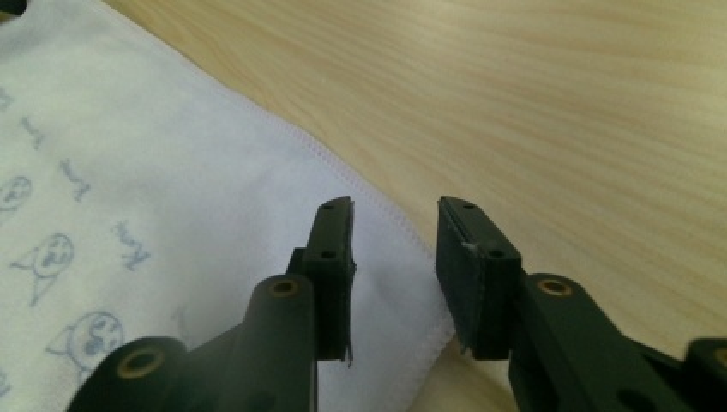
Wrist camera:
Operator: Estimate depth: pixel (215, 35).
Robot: approximately 21.6 cm
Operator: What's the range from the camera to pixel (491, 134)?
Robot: approximately 14.5 cm
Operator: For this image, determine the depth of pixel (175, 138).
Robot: approximately 17.8 cm
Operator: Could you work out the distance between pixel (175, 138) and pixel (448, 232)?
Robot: approximately 14.7 cm
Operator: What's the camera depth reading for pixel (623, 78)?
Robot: approximately 14.5 cm
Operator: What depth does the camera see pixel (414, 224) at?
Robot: approximately 12.1 cm
